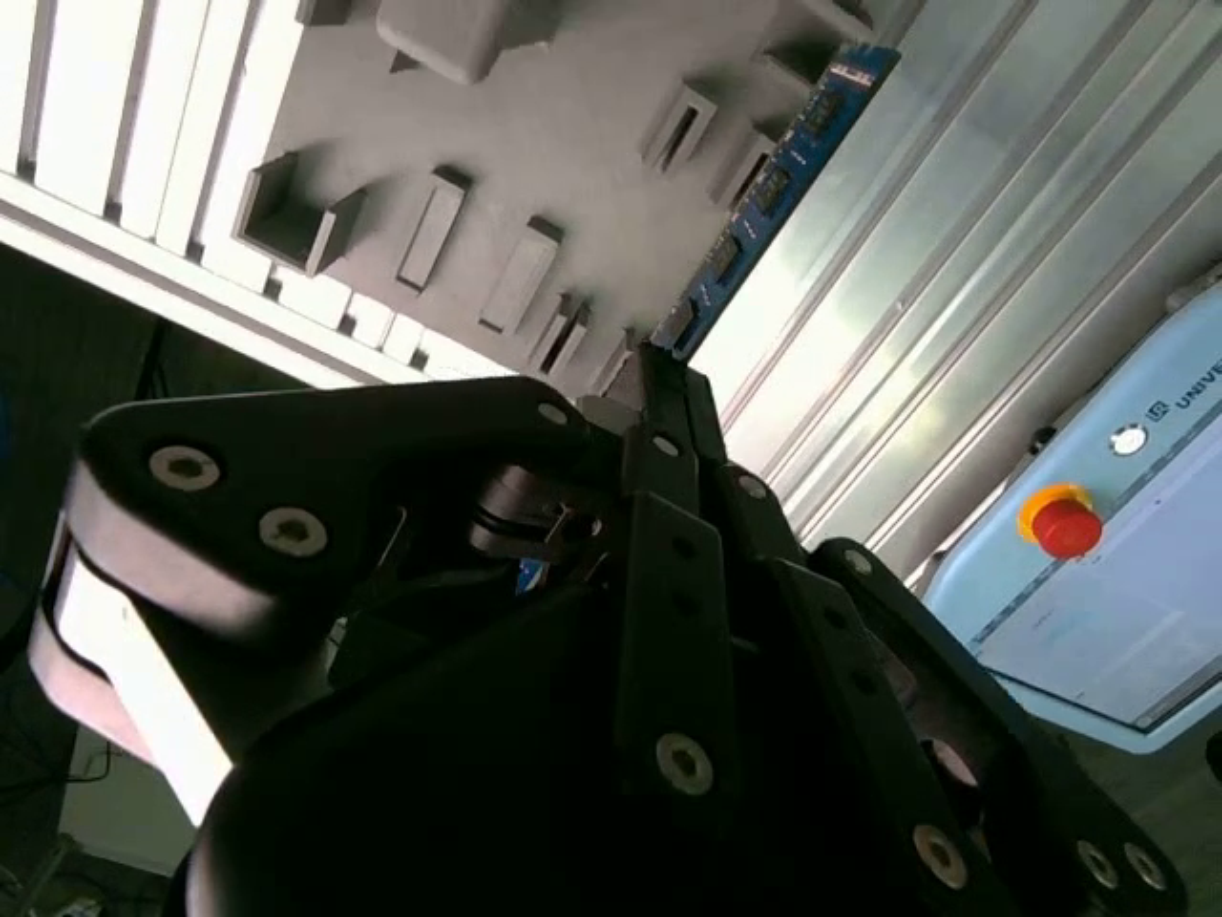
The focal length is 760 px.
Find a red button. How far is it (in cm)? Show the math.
Location: (1066, 530)
Endpoints: (1045, 508), (1088, 551)
Span in the image = sqrt((1088 - 1045)^2 + (551 - 508)^2) = 61 px
True span ≈ 2.9 cm
Depth = focal length * true span / span in the image = 760 * 2.9 / 61 = 36.1 cm
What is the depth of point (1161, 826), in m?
1.898
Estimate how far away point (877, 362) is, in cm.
38.8
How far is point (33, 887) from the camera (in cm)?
197.2
